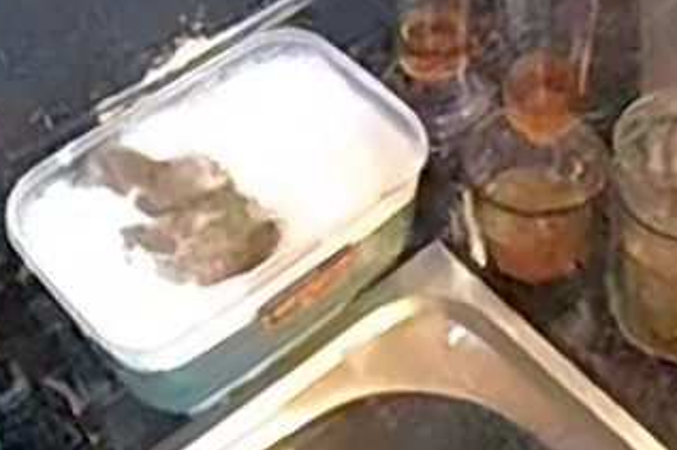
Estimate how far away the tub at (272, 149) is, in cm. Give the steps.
Endpoints: (71, 322), (392, 91)
True span ≈ 21.0 cm
Apparent span = √((392 − 71)² + (322 − 91)²) = 395 px
Focal length ≈ 1370 px
Depth = focal length × true span ÷ apparent span = 1370 × 21.0 ÷ 395 = 72.8 cm
